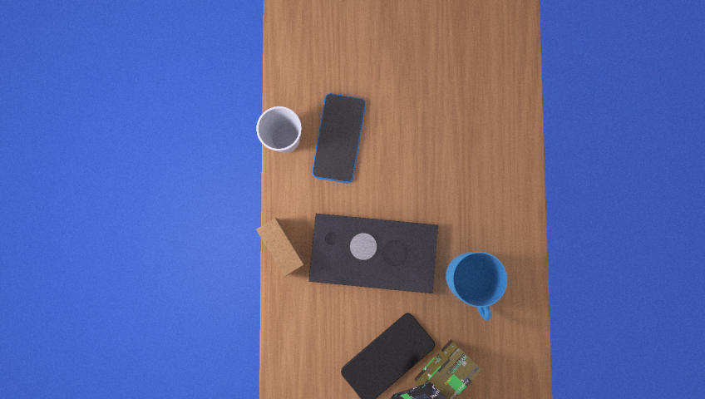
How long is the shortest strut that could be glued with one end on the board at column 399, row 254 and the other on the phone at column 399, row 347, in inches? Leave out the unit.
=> 1.5
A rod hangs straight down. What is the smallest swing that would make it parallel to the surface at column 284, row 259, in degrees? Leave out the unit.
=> 90
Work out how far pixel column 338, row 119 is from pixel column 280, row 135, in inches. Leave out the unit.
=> 4.2
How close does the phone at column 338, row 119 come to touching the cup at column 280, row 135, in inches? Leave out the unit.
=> 1.2
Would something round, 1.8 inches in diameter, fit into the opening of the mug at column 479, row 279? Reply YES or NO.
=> YES
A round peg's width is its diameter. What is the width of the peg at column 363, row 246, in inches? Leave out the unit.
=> 1.8
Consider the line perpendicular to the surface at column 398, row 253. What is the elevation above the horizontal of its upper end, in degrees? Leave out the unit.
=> 90
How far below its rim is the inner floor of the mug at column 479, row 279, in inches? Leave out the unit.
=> 3.3
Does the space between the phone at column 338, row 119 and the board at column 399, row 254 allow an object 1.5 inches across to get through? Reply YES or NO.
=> YES
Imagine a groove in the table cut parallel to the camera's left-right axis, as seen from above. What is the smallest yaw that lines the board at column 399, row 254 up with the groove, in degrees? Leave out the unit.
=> 5
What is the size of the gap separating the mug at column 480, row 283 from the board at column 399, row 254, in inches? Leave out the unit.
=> 0.8
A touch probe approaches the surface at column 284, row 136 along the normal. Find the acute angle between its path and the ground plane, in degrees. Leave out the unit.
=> 90
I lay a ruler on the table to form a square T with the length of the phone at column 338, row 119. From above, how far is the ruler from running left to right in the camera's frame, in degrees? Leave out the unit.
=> 13
